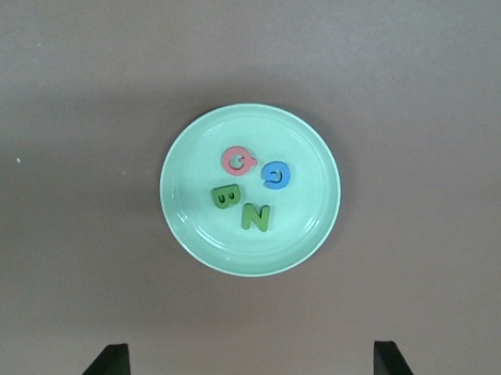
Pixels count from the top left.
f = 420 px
The pale mint plate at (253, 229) lies ahead of the gripper tips, along the gripper axis, by 32.6 cm.
